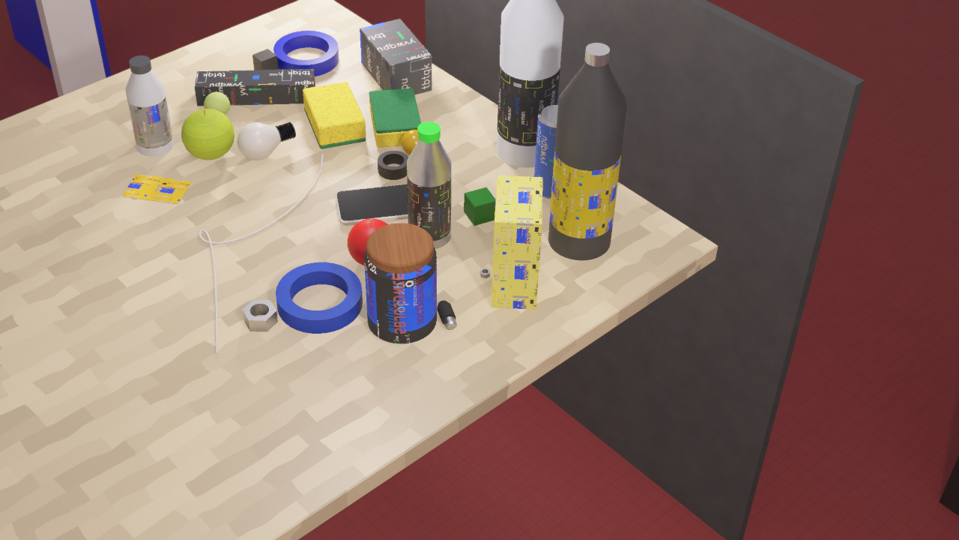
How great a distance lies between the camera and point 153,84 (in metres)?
1.838

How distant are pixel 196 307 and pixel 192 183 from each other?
0.268 m

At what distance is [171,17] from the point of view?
13.074 ft

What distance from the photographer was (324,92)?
6.462ft

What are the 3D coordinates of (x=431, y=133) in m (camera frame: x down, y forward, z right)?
(-0.177, 1.650, -0.062)

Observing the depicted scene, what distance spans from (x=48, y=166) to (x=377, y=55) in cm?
53.2

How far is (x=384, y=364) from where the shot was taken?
1593 millimetres

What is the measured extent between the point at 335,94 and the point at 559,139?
1.544ft

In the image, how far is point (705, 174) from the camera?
6.932ft

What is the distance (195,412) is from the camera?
1527 mm

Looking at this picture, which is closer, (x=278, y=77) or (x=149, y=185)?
(x=149, y=185)

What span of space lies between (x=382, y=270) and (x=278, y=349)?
18.3 centimetres

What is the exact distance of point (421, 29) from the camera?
3.963 meters

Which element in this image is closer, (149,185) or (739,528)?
(149,185)

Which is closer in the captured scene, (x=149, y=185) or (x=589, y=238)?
(x=589, y=238)

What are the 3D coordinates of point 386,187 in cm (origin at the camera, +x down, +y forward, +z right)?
(-12.0, 184.7, -13.6)

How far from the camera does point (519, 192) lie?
5.316 feet
